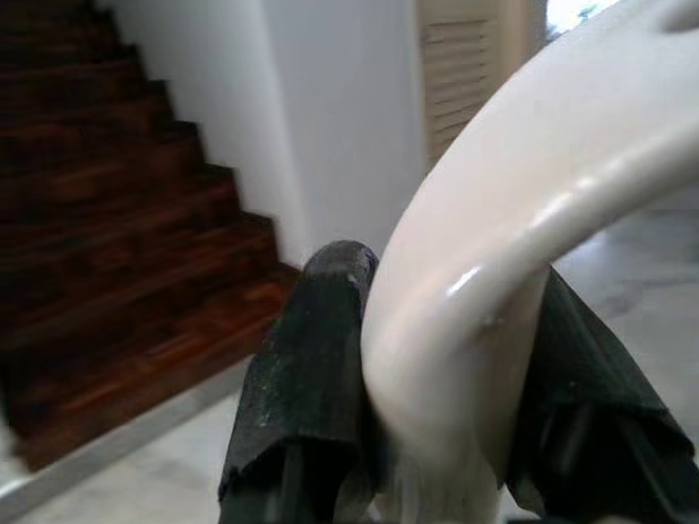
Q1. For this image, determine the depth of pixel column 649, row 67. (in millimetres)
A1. 65 mm

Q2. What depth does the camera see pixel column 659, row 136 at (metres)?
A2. 0.061 m

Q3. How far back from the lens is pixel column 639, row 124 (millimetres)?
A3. 63 mm

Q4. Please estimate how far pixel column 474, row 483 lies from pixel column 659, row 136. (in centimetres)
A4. 5.4 cm

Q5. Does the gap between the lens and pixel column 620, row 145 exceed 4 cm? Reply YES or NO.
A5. YES

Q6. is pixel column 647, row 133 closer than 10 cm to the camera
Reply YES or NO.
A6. YES

